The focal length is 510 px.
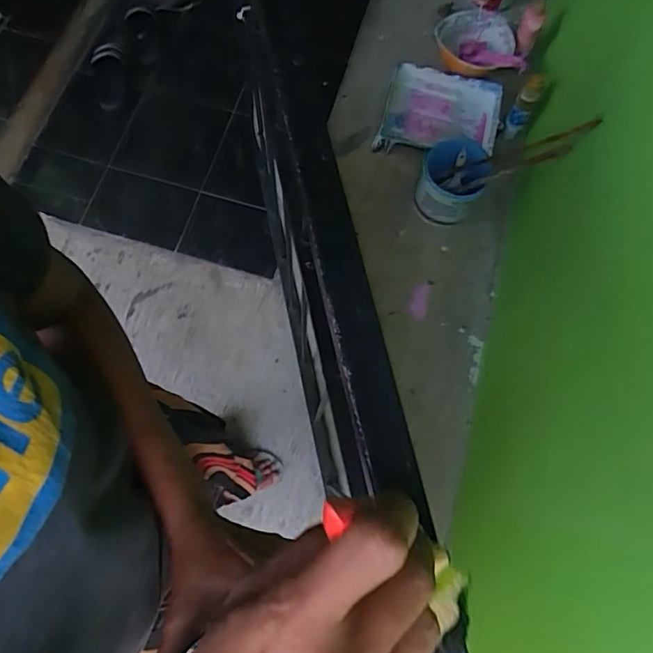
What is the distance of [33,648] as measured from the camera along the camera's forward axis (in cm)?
23.9

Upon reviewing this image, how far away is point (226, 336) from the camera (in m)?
1.399

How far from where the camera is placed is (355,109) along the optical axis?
1.536 m

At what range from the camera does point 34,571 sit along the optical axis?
0.231 meters

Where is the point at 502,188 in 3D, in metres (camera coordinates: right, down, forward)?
(0.481, -0.385, 1.368)

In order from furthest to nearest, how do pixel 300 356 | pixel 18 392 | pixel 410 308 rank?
1. pixel 410 308
2. pixel 300 356
3. pixel 18 392

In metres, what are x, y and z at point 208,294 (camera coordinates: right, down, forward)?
(-0.334, -0.099, 1.425)

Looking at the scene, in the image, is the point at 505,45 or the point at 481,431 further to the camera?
the point at 505,45

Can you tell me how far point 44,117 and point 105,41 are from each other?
31.2 cm

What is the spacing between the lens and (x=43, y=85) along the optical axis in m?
1.566

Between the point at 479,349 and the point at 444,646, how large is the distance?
117.9 cm

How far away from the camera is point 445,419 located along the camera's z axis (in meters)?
1.394

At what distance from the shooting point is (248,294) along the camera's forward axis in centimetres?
141.8

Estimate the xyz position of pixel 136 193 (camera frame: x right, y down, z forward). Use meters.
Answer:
(-0.584, -0.418, 1.533)

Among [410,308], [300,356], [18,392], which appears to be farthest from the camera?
[410,308]

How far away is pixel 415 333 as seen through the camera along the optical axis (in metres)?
1.453

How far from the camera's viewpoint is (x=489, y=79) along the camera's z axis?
155.8cm

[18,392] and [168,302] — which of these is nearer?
[18,392]

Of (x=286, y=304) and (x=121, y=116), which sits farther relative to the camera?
(x=121, y=116)

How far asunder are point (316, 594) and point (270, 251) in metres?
1.358

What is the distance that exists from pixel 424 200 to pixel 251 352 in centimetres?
63.4

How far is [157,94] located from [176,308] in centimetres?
67.2

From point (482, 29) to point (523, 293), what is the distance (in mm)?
861
